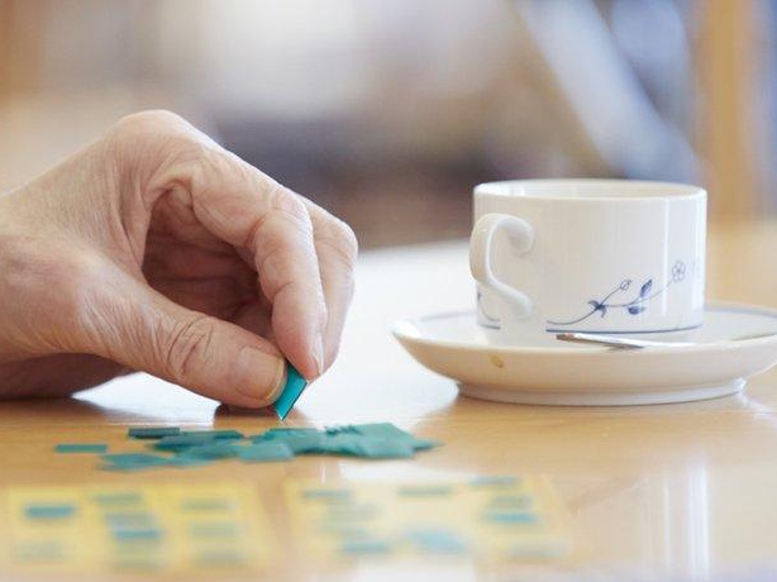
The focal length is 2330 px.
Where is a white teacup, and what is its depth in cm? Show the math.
Pixel: (586, 257)
Endpoints: (470, 260), (702, 254)
Size in the image = sqrt((702 - 470)**2 + (260 - 254)**2) = 232 px
Real size ~ 8.7 cm
Distance from the camera = focal length * real size / size in the image = 2330 * 8.7 / 232 = 87.4 cm
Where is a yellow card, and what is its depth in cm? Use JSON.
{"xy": [128, 526], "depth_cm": 67.4}
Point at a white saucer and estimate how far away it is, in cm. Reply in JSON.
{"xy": [605, 367], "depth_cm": 83.4}
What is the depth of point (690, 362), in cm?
83.5
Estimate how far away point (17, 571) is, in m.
0.640
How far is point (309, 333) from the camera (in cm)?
83.4
